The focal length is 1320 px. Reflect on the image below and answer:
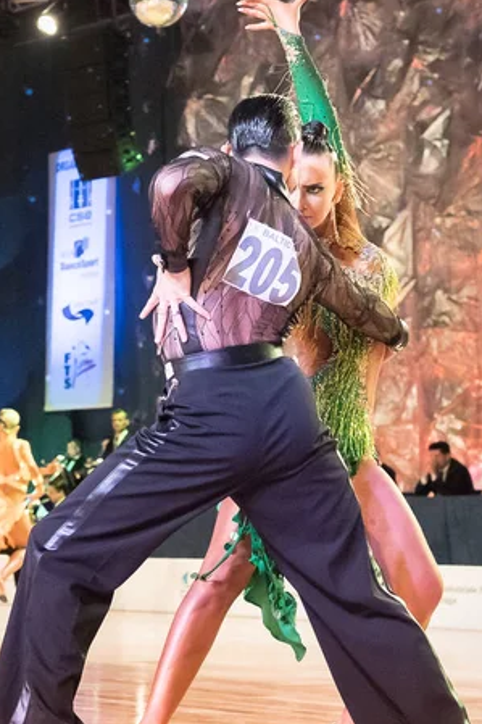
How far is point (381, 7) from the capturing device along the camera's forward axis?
42.0ft

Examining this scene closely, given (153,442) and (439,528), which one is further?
(439,528)

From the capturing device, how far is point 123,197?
1443 centimetres

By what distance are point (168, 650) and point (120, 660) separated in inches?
138

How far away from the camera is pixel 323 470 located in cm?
262

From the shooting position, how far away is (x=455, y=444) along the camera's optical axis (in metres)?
12.2

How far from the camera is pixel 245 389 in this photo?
8.43 ft

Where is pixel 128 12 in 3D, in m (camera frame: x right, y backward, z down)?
(-1.17, -13.68, -3.61)

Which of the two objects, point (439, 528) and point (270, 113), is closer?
point (270, 113)

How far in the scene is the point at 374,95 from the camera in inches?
504

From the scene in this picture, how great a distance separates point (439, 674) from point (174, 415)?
73 centimetres

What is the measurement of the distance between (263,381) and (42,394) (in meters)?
12.9

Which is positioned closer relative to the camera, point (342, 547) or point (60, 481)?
point (342, 547)

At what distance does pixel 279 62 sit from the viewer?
13479mm

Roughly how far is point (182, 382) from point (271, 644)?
522cm

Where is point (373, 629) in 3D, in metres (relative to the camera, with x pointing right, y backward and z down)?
(0.26, -2.55, 0.52)

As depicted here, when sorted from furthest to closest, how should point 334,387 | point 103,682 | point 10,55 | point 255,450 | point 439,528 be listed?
point 10,55 → point 439,528 → point 103,682 → point 334,387 → point 255,450

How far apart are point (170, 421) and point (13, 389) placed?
1318cm

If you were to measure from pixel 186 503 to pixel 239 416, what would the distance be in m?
0.20

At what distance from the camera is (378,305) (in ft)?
9.60

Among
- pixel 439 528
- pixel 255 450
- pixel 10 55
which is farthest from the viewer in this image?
pixel 10 55

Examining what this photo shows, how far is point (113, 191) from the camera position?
47.4 ft

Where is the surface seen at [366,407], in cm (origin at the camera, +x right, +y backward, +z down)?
(31, -325, 11)
